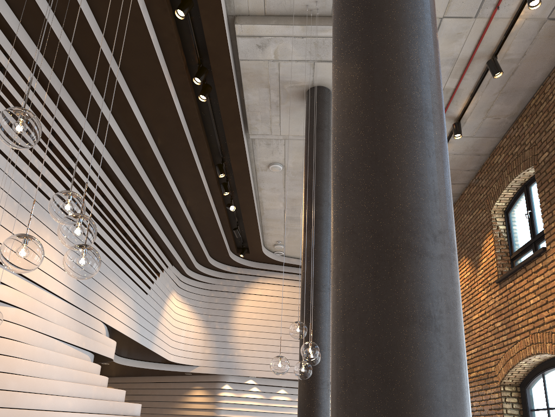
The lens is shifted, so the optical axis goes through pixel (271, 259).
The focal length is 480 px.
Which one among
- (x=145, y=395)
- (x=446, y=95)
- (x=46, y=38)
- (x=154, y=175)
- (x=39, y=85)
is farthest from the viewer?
(x=145, y=395)

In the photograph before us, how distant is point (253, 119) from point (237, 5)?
6.72 feet

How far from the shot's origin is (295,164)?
9135 mm

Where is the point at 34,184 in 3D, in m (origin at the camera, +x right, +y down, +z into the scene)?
(-2.83, -0.90, 5.69)

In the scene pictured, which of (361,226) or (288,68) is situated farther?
(288,68)

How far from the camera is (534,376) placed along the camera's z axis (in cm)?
738

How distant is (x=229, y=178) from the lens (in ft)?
31.7

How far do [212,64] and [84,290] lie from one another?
12.2 ft

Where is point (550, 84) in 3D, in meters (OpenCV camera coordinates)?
(3.84, -2.42, 6.60)

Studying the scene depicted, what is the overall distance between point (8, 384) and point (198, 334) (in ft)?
26.6

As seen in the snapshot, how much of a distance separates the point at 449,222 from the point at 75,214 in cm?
159

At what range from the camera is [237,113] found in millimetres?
7424

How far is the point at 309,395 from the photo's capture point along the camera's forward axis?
5.43 m

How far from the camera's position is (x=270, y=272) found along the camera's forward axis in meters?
14.1

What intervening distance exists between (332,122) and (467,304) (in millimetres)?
8676

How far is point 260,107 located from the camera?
24.1 ft

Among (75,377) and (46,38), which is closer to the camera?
(46,38)

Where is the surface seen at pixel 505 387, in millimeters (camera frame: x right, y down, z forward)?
(3833, 2087, 7827)

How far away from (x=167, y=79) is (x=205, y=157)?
223cm

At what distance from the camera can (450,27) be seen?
593 centimetres

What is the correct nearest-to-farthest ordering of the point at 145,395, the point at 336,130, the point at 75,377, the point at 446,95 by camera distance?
the point at 336,130, the point at 75,377, the point at 446,95, the point at 145,395

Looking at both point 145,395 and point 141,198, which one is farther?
point 145,395

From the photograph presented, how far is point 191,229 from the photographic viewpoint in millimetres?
10971
